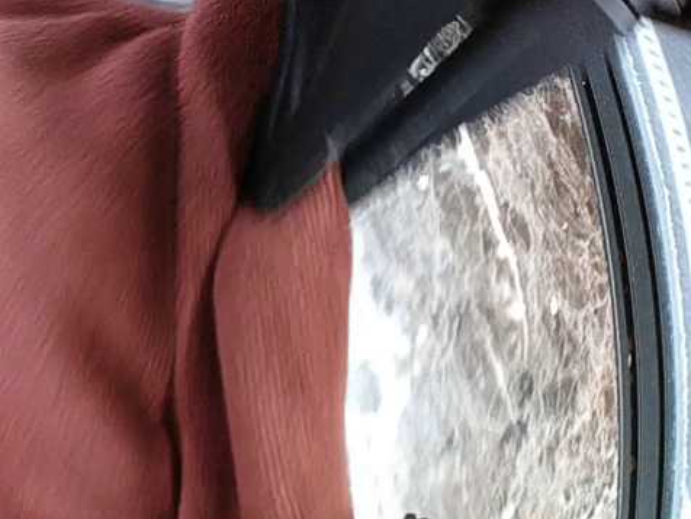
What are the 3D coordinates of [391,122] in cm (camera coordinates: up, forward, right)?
(2.5, 9.1, 0.9)

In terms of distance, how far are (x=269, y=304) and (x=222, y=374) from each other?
0.056 feet

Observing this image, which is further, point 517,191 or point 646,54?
point 646,54

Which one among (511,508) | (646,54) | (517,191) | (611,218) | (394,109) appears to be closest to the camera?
(394,109)

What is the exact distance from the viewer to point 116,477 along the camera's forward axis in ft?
0.317

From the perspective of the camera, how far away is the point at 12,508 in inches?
3.36

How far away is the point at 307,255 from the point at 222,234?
1.9 centimetres

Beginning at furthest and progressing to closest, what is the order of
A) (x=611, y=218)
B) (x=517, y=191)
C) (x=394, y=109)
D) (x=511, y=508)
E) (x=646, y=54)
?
1. (x=646, y=54)
2. (x=611, y=218)
3. (x=517, y=191)
4. (x=511, y=508)
5. (x=394, y=109)

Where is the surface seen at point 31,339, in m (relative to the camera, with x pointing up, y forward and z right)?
(-0.017, 0.094, -0.070)

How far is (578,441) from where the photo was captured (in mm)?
174

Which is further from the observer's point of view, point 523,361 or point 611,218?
point 611,218

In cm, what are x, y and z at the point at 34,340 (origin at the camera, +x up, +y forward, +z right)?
(-1.8, 9.5, -6.9)

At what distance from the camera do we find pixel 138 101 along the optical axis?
110 millimetres

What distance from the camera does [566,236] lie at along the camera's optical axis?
7.32 inches

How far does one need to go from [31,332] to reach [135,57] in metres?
0.071

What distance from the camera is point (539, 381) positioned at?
0.167 metres

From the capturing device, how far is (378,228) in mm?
145

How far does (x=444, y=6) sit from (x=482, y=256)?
0.334 feet

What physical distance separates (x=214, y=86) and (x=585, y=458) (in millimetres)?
187

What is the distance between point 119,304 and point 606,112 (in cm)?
23.1

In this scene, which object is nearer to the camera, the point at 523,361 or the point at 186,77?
the point at 186,77

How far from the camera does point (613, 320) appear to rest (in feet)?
0.638

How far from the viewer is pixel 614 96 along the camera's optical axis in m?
0.228
